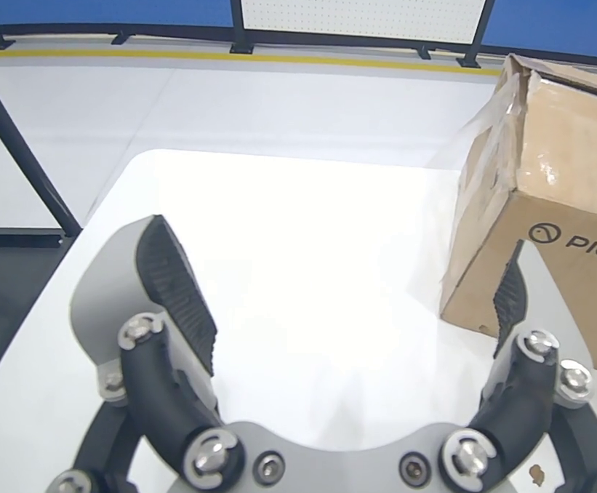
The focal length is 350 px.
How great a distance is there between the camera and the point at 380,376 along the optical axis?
291mm

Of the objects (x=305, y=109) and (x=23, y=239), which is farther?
(x=305, y=109)

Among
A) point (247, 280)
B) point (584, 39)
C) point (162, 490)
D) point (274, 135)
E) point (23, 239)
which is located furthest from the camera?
point (584, 39)

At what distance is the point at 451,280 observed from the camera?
11.63 inches

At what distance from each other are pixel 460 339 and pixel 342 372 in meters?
0.113

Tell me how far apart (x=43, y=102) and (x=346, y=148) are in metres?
1.451

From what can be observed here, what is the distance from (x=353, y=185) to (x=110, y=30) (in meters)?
2.296

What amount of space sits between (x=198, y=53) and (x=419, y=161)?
1496 mm

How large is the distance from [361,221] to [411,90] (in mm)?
1784

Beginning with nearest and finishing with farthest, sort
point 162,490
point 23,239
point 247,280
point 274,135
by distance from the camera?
1. point 162,490
2. point 247,280
3. point 23,239
4. point 274,135

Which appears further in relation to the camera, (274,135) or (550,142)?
(274,135)

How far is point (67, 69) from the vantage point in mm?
1903

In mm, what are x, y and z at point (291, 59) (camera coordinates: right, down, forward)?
(-48, -1138, 2050)

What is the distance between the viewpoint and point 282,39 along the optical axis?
207.8 centimetres

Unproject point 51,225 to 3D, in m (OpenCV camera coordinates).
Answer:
(-0.806, -0.068, 1.202)

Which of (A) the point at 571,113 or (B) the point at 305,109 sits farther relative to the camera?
(B) the point at 305,109

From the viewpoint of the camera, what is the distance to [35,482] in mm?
254

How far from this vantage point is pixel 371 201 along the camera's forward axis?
42.0 cm

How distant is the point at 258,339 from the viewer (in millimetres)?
315

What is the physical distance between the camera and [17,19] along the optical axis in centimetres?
196.0

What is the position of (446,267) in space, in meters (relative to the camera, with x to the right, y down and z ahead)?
(0.157, 0.023, 0.356)

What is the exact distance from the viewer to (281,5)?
1938 millimetres

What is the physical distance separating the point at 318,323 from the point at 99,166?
4.575ft
